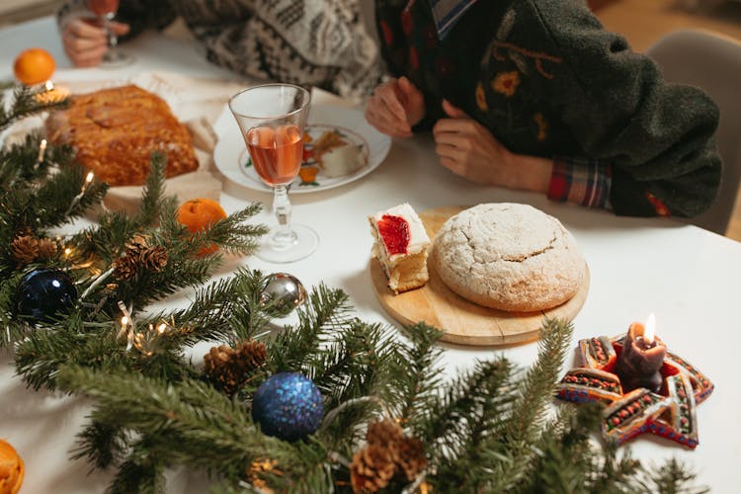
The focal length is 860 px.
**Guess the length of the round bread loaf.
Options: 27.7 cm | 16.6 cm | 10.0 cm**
16.6 cm

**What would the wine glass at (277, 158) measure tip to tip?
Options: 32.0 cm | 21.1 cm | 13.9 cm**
21.1 cm

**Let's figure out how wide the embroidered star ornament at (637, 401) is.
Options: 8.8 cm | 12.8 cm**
12.8 cm

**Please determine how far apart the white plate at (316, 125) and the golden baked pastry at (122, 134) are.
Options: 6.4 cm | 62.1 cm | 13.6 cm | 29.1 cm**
29.1 cm

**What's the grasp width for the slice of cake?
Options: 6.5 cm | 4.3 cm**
6.5 cm

